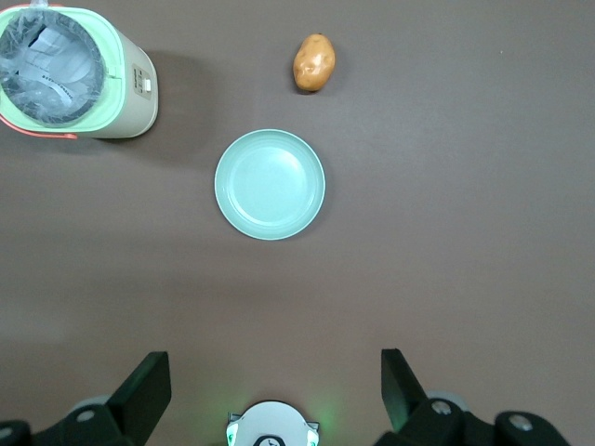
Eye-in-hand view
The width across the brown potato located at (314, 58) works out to 7 centimeters.
